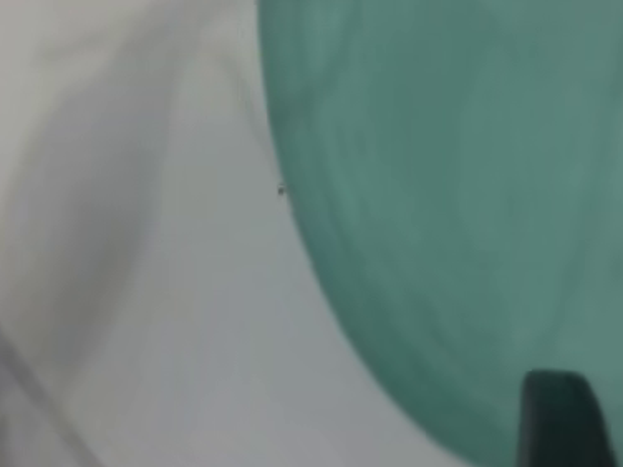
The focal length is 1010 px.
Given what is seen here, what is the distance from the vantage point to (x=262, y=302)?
1.427 feet

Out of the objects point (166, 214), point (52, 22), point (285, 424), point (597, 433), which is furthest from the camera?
point (52, 22)

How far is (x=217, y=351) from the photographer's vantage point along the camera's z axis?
44.8 centimetres

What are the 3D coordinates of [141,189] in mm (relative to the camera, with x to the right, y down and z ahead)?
(-84, -22, 506)

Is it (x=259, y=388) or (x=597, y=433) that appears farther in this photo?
(x=259, y=388)

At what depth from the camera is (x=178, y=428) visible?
45.8 centimetres

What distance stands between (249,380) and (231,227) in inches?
2.74

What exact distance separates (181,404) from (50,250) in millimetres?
139

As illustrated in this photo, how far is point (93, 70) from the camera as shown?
552 millimetres

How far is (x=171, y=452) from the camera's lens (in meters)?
0.457

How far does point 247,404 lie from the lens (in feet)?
1.412

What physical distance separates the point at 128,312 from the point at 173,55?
0.424 ft

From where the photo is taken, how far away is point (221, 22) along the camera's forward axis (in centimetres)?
48.5

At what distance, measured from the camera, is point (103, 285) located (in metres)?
0.513

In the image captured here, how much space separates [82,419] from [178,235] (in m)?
0.105

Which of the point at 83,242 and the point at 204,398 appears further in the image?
the point at 83,242

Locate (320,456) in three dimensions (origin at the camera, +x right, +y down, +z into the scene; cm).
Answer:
(0.4, 8.7, 39.9)

